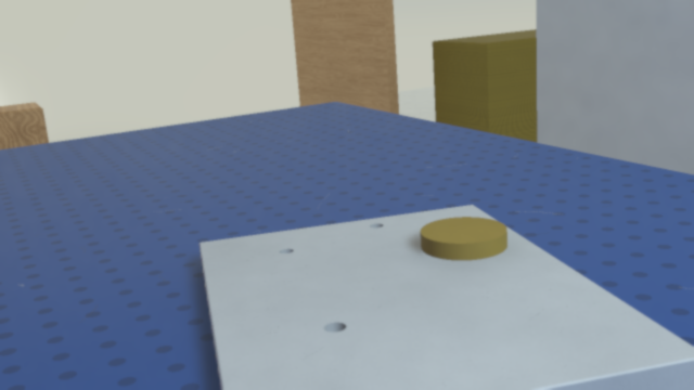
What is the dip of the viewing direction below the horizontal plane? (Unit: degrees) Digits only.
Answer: 15
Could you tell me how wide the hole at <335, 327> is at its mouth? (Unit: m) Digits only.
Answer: 0.007
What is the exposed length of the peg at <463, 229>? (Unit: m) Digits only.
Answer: 0.007
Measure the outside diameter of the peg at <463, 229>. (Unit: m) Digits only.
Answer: 0.034
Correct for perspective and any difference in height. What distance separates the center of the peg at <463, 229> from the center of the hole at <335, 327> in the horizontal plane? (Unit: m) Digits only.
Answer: 0.085
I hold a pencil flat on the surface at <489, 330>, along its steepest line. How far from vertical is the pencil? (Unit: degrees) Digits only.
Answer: 90
